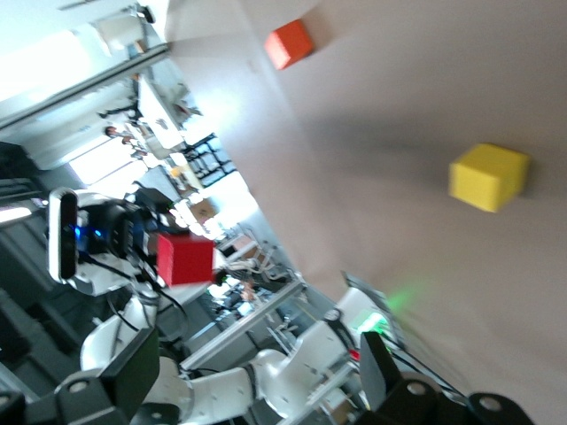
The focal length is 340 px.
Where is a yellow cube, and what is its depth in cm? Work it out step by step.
Position in the image: (487, 176)
Edges: (450, 166), (523, 187)
Size in pixels = sqrt((523 - 450)**2 + (187 - 166)**2) = 76 px
Actual size ~ 8.3 cm
Distance from the camera = focal length * actual size / size in pixels = 340 * 8.3 / 76 = 37.1 cm
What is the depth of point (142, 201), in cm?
44.6
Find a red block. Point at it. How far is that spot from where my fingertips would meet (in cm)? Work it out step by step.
Where the fingertips would meet: pixel (263, 338), depth ~ 16.4 cm
Red block: pixel (288, 44), depth ~ 53.4 cm
Ahead = object depth - fingertip depth = 53.4 - 16.4 = 37.0 cm
Right of the fingertips ~ 1.5 cm
Down from the fingertips ~ -32.5 cm
Straight-line distance = sqrt(ahead**2 + right**2 + down**2) = sqrt(37.0**2 + 1.5**2 + (-32.5)**2) = 49.3 cm
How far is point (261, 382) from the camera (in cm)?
88.1
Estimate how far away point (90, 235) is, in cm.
42.4
